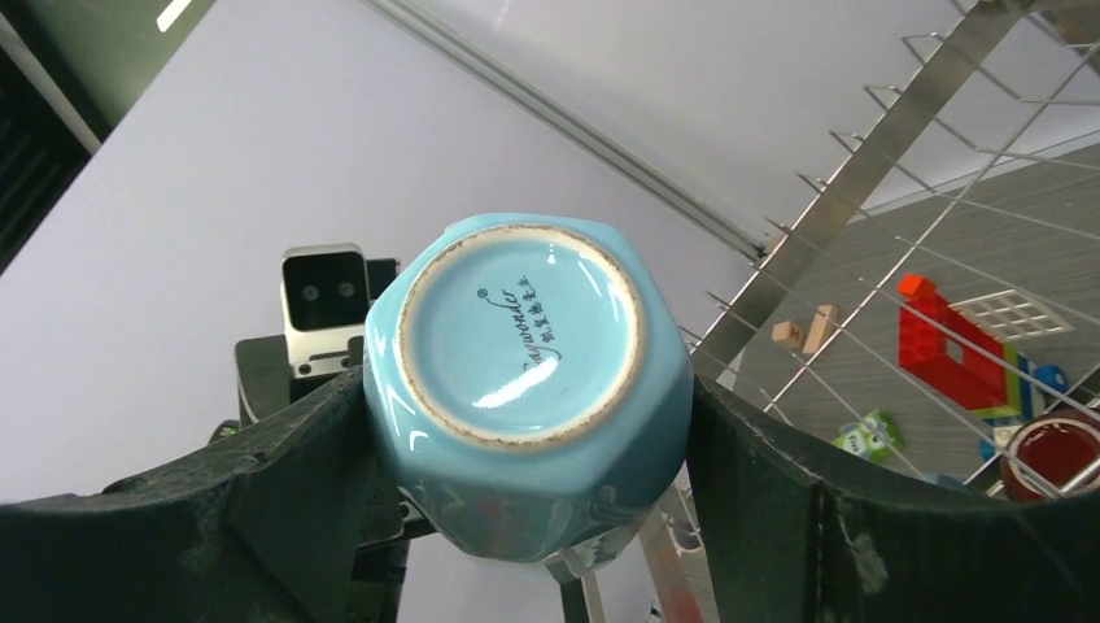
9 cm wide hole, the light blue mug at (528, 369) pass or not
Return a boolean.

true

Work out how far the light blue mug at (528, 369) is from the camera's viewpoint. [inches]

about 4.1 in

